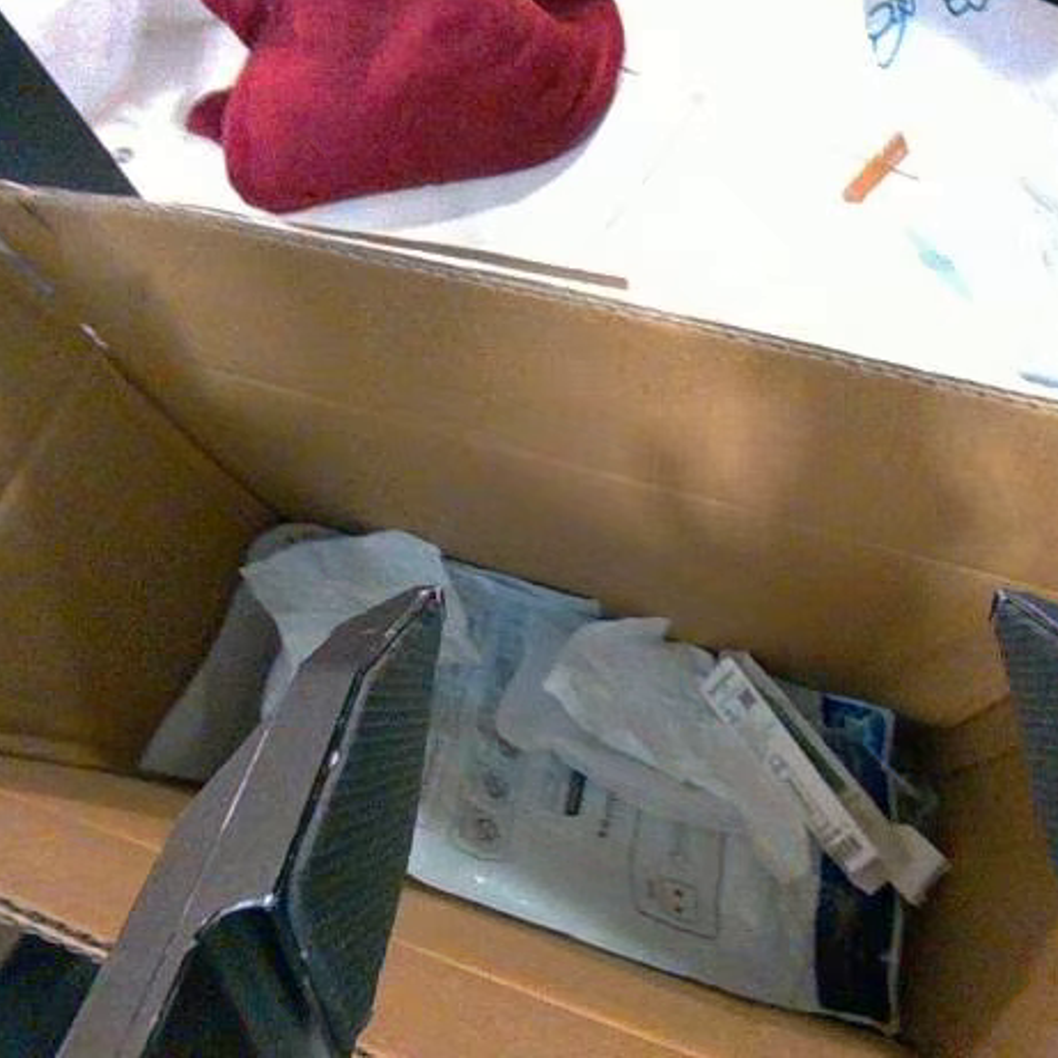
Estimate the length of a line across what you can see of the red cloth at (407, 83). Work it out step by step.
Physical size: about 33.4 cm
Edge pixels: (237, 83), (613, 83)
Size in the image = 613 - 237 = 376 px
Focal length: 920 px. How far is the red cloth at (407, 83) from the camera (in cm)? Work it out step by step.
Distance = focal length * physical size / size in the image = 920 * 33.4 / 376 = 81.7 cm
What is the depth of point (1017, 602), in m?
0.110
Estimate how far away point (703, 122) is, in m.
0.881
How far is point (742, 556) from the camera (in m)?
0.394
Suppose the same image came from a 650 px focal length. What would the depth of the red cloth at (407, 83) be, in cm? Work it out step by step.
Distance = focal length * physical size / size in the image = 650 * 33.4 / 376 = 57.7 cm
